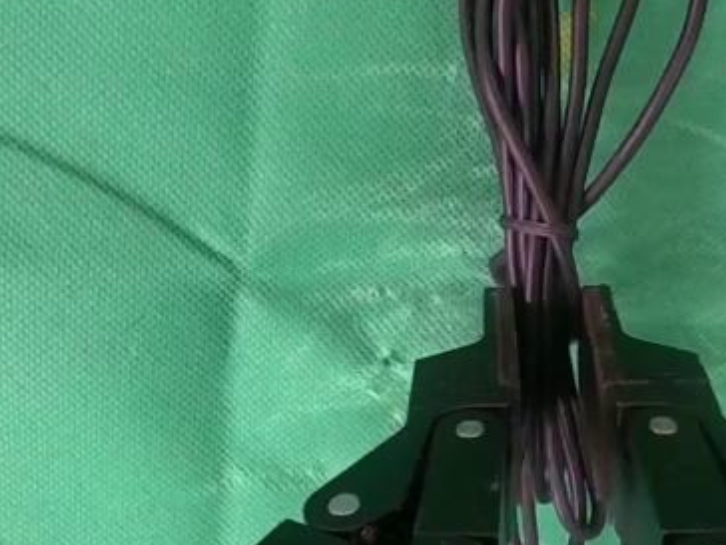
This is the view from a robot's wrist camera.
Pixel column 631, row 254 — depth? The depth is 188 mm.
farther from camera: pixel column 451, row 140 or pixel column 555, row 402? I'd go with pixel column 451, row 140.
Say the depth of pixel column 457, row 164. Around 185 mm.
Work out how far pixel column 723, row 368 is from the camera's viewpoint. Depth: 196 mm.
